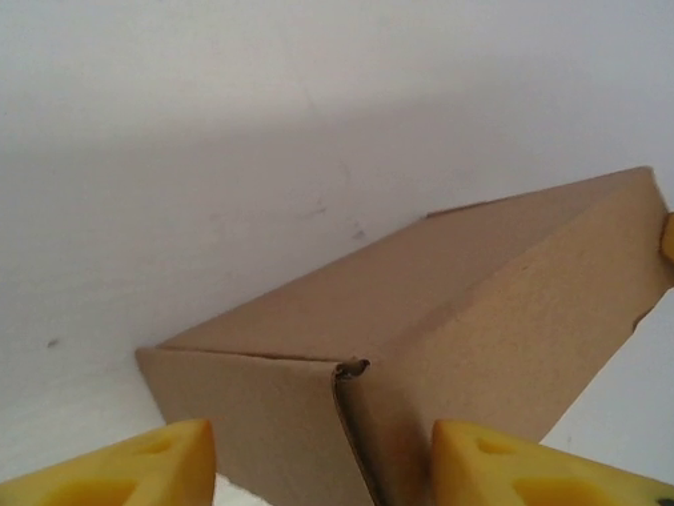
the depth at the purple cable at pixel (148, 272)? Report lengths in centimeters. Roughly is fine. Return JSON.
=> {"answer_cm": null}
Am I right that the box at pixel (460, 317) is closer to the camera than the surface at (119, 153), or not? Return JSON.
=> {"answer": true}
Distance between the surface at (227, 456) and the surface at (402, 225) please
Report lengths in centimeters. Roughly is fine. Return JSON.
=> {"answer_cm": 14}
